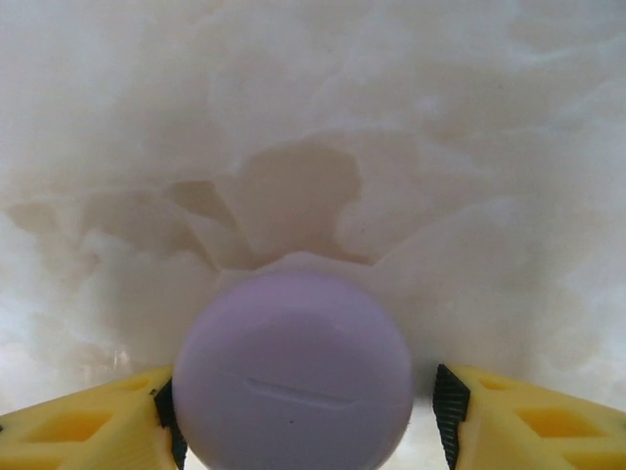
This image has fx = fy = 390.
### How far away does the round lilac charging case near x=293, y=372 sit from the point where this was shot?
The camera sees the round lilac charging case near x=293, y=372 at a depth of 2.9 in.

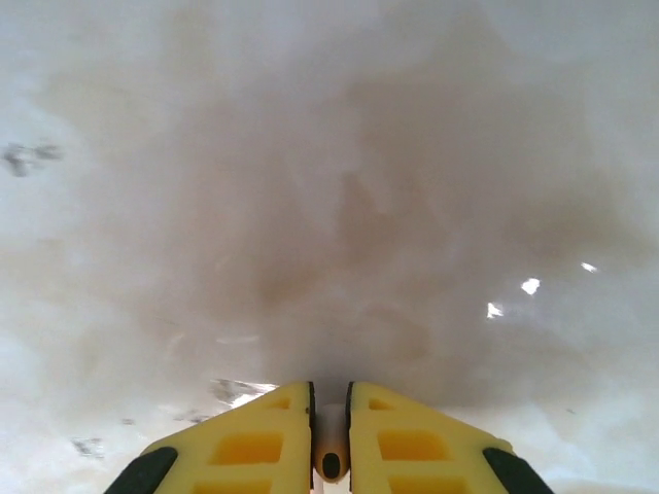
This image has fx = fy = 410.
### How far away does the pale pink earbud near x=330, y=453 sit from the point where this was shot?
The camera sees the pale pink earbud near x=330, y=453 at a depth of 3.5 in.

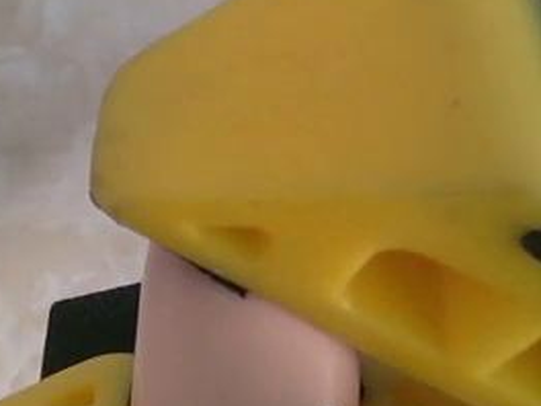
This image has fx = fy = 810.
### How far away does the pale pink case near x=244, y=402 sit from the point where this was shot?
The camera sees the pale pink case near x=244, y=402 at a depth of 2.6 in.

